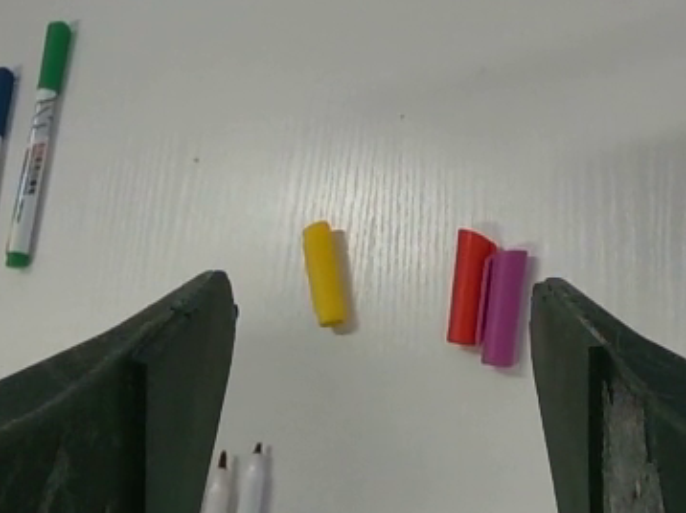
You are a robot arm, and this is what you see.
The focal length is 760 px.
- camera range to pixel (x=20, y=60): 456 millimeters
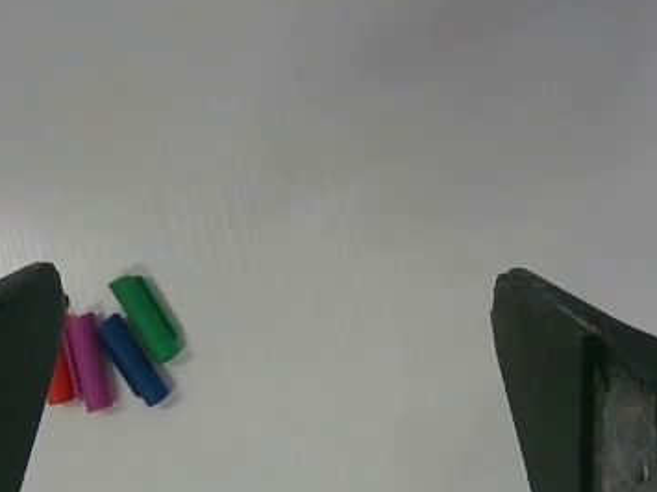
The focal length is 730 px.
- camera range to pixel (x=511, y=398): 141 millimeters
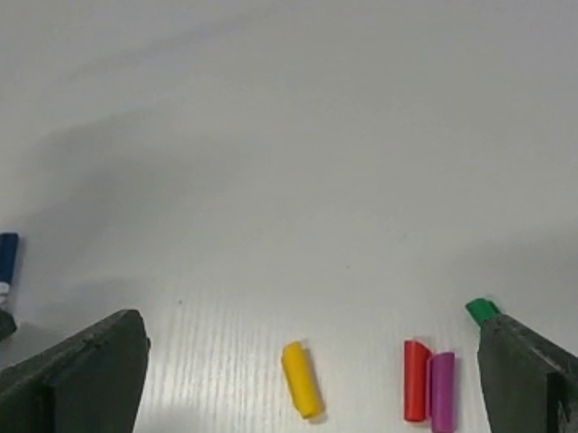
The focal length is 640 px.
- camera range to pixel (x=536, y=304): 329 millimeters
